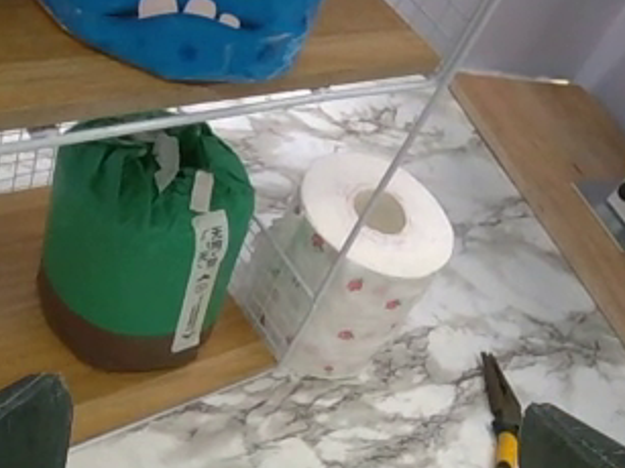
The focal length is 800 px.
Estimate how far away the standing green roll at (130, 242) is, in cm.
44.8
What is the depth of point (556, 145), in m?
0.89
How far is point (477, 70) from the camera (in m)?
0.96
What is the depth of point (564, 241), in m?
0.79
